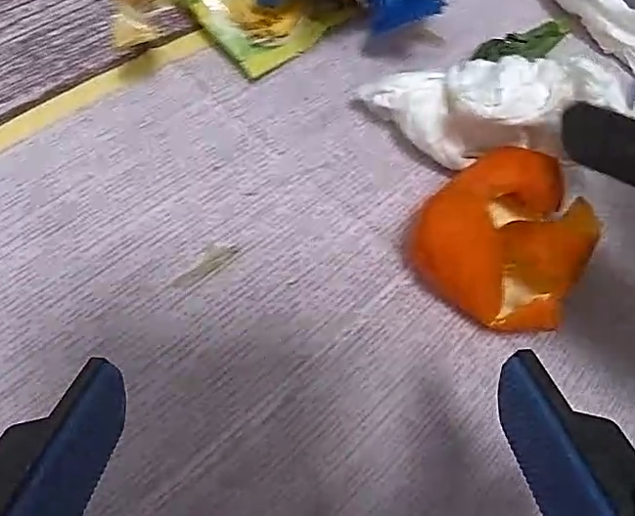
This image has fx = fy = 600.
(1) How far away does the peel at (499,233) sit from the point where this was shot, in cm?
Solution: 16.6
(2) Do you think the surface at (183,345) or the surface at (612,61) is closer to the camera?
Solution: surface at (183,345)
(3) What depth does the camera see the surface at (396,458) at, in cm?
Solution: 14.9
(4) Estimate depth: the surface at (122,238). (in cm)
Solution: 16.5
(5) Find the distance between the peel at (499,233) and the surface at (612,61). (in cm)
Solution: 17.9
(6) Say the depth of the surface at (272,437). (in cm)
Solution: 14.6
